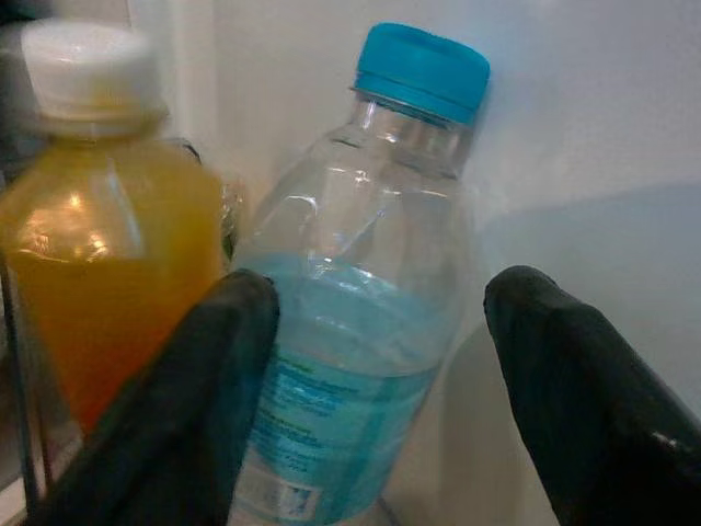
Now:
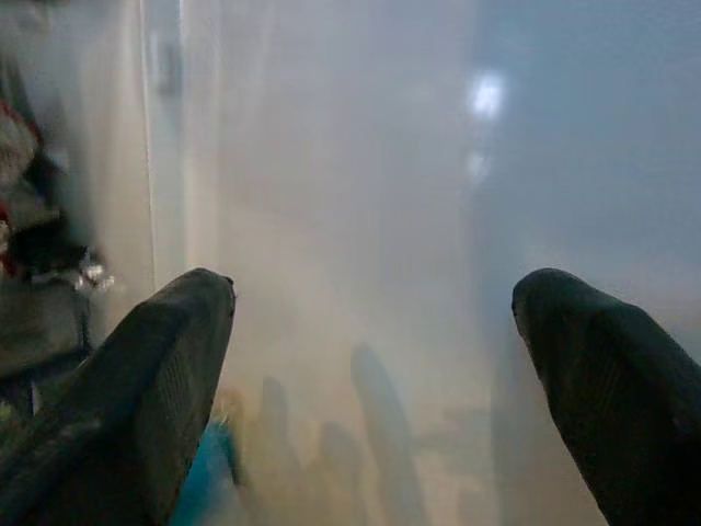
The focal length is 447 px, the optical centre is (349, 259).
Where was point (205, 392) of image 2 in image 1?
on the gripper
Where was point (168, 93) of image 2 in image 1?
out of view
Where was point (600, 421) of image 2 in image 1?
on the gripper
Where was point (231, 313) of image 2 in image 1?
on the gripper
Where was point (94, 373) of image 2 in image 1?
on the gripper
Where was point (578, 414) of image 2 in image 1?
on the gripper
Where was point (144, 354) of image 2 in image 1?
on the gripper
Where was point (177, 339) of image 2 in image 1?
on the gripper
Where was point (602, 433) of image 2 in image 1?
on the gripper
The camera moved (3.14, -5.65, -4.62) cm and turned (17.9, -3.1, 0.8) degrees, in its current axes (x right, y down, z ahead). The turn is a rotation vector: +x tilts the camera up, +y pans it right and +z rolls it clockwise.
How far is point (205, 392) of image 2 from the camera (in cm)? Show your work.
Same point in image 1: it moves with the camera, so can't triangulate
Depth by eye ≈ 8.2 cm
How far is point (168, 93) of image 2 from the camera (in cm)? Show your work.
Same point in image 1: out of view, so can't triangulate
Depth by eye ≈ 30.8 cm
